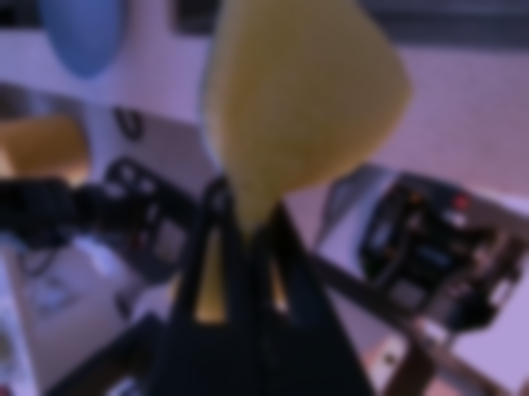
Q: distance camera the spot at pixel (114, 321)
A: 85.3 inches
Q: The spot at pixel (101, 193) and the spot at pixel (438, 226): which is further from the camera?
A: the spot at pixel (438, 226)
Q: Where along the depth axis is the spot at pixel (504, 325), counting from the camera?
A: 40.9 inches
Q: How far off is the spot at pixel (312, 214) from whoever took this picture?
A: 61.4 inches
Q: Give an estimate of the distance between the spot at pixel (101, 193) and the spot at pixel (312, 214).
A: 40.6 inches
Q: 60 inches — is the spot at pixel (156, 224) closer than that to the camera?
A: yes
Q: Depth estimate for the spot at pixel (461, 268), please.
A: 42.2 inches
